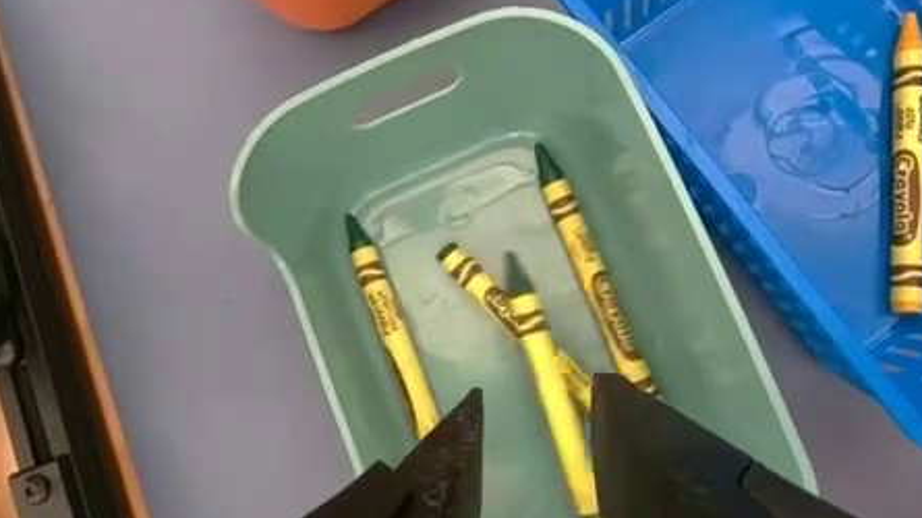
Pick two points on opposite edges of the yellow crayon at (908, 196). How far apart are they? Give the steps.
True size ≈ 9.2 cm
Endpoints: (908, 13), (908, 313)
Size in pixels = 313 − 13 = 300 px
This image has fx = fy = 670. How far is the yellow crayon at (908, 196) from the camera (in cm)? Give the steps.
Depth = focal length × true size ÷ size in pixels = 670 × 9.2 ÷ 300 = 20.5 cm
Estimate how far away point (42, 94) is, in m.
0.25
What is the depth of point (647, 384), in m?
0.20
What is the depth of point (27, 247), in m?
0.23
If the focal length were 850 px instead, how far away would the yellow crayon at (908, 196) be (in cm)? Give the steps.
Depth = focal length × true size ÷ size in pixels = 850 × 9.2 ÷ 300 = 26.1 cm
